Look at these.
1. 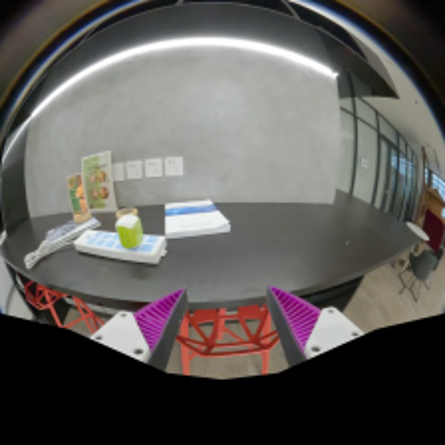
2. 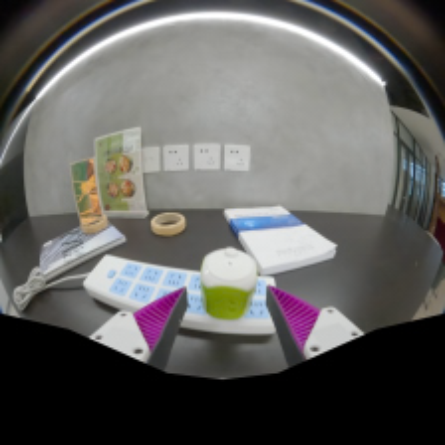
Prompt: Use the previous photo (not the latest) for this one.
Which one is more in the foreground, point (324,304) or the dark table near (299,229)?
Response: dark table near (299,229)

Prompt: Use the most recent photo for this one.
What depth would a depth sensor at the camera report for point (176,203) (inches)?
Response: 24

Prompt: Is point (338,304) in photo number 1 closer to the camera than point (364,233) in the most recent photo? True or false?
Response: false

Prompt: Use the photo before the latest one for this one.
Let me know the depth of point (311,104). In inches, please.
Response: 28

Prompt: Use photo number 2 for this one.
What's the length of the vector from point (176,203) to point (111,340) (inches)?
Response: 23

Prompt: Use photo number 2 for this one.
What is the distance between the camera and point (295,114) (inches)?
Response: 20

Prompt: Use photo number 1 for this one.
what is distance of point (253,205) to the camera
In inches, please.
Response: 33

